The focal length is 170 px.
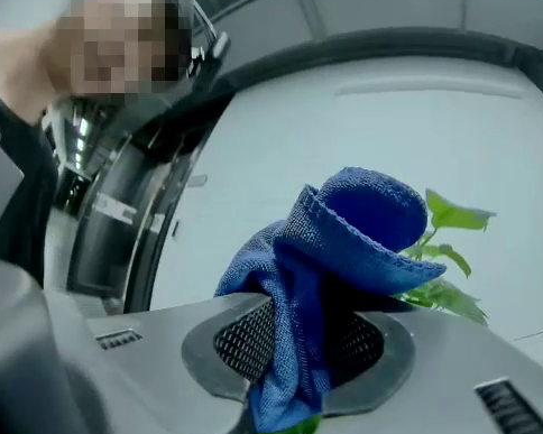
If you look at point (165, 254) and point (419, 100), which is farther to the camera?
point (165, 254)

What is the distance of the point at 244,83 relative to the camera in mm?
1979

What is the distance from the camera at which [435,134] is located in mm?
662

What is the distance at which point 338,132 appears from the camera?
3.302 ft

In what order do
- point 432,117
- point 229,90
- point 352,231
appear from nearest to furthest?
point 352,231 → point 432,117 → point 229,90

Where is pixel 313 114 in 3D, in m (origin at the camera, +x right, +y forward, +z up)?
(0.314, 1.183, 0.813)

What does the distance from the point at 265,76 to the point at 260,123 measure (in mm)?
1026

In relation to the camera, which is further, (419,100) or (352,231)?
(419,100)

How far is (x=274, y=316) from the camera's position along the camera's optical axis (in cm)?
8.9

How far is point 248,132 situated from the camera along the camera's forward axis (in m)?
1.497

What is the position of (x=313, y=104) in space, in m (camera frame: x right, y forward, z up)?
(0.331, 1.233, 0.953)

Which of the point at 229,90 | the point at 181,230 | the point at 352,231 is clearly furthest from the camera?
the point at 229,90

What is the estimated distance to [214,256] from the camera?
3.800 ft

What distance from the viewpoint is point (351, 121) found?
985 millimetres

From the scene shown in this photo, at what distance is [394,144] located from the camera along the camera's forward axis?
2.572 feet

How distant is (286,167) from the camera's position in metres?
1.108

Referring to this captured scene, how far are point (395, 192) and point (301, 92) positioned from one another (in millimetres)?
1788

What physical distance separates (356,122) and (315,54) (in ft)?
4.166

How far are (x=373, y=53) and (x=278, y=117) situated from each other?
1324 millimetres

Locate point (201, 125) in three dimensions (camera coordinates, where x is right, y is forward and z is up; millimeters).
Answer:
(-1022, 2165, 1255)

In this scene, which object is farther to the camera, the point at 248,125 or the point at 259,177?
the point at 248,125

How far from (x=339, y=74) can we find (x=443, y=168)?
1.366m
